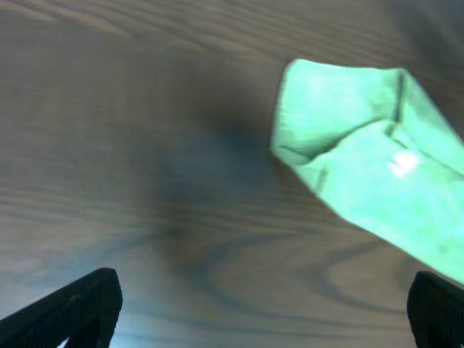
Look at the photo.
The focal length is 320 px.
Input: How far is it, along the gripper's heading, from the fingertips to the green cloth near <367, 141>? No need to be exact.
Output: 25 cm more.
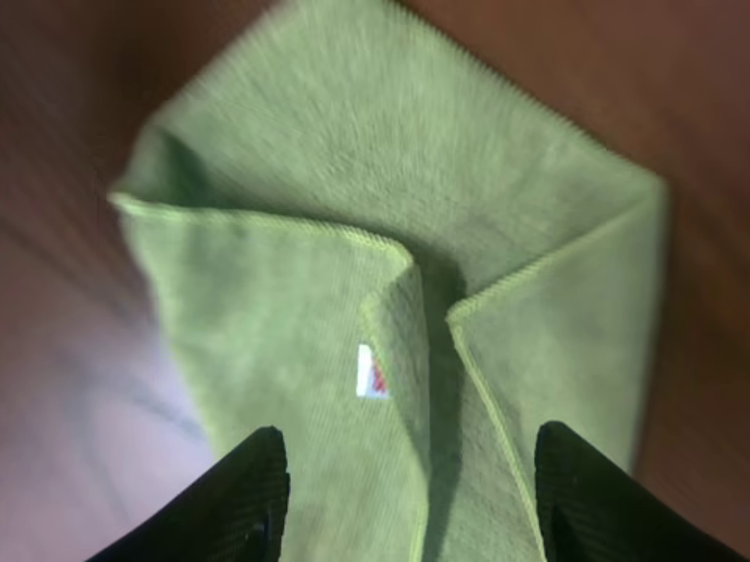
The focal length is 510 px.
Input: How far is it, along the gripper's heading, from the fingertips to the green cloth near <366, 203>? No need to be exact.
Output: 14 cm more.
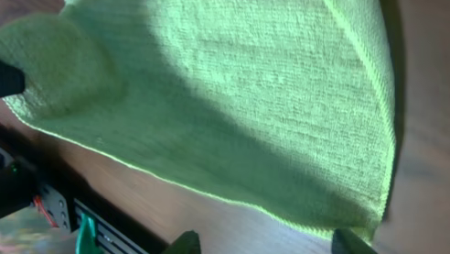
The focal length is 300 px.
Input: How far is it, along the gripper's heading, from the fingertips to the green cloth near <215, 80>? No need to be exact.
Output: 14 cm more.
